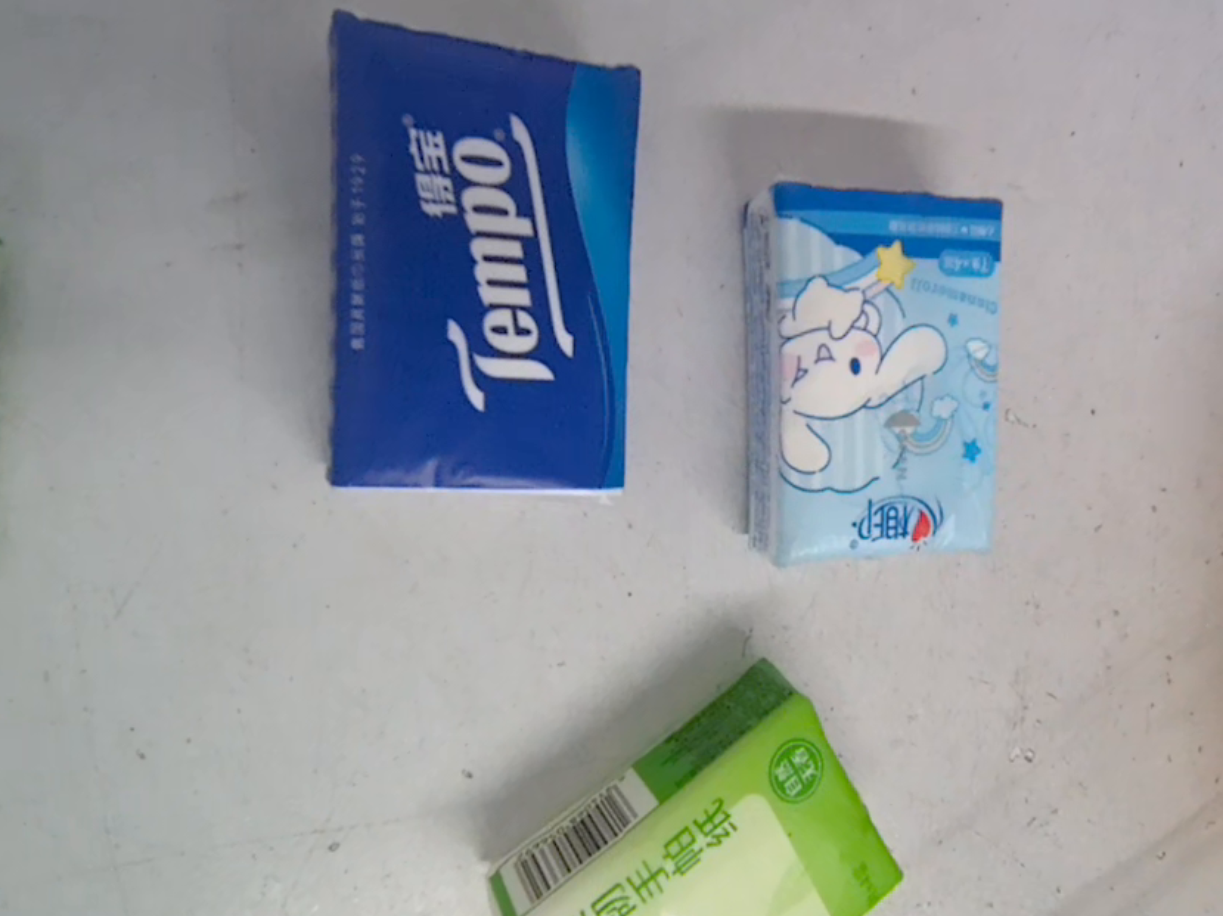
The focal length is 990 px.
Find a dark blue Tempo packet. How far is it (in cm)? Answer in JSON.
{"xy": [481, 232], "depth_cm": 16.9}
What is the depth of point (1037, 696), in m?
0.266
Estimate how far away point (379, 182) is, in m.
0.163
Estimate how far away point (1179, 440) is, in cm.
27.7
